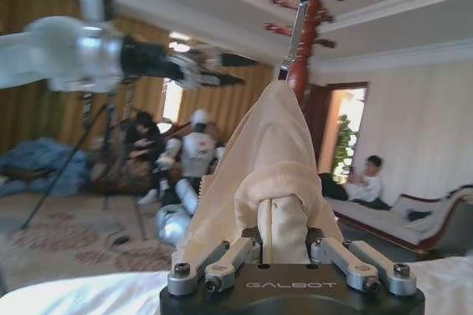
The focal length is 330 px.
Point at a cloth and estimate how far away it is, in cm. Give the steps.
Position in the image: (365, 191)
Edges: (345, 188), (382, 188)
Size in the image = 382 - 345 = 37 px
True size ≈ 49.5 cm
Depth = focal length · true size / size in the image = 330 · 49.5 / 37 = 441.5 cm
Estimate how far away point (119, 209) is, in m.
3.216
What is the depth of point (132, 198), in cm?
375.4
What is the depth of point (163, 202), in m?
3.156
